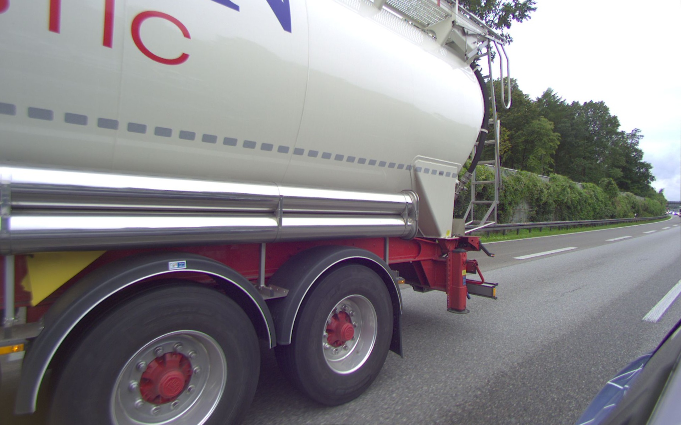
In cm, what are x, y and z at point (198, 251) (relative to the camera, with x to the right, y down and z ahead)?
(-152, 46, 388)

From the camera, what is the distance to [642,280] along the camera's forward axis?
7652 millimetres

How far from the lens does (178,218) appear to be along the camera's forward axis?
12.1 ft

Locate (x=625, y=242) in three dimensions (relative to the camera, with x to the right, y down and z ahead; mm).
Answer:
(14017, 1587, 17055)

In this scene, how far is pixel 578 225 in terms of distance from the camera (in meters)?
29.9

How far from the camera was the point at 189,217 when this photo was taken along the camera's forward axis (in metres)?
3.77

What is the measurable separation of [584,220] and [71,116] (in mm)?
36084

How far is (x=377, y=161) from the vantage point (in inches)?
119

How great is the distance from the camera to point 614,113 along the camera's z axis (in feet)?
235

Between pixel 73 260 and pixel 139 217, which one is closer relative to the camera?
pixel 73 260

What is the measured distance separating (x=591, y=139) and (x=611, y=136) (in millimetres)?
5010

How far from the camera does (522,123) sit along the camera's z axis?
173 feet

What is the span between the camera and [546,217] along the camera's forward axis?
28528 millimetres

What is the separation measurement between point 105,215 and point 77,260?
4.21ft

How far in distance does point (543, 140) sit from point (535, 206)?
101 ft

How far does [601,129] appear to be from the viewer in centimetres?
6861

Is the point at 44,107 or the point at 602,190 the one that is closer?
the point at 44,107

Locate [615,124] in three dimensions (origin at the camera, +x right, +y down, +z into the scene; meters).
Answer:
(55.41, -16.08, 69.91)

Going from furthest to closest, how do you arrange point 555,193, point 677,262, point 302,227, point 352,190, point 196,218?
1. point 555,193
2. point 677,262
3. point 196,218
4. point 352,190
5. point 302,227

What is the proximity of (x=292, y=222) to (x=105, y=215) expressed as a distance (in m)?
1.96

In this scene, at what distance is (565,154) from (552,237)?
65.4 metres

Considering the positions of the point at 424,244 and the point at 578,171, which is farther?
the point at 578,171

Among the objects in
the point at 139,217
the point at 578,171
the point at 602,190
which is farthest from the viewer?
the point at 578,171
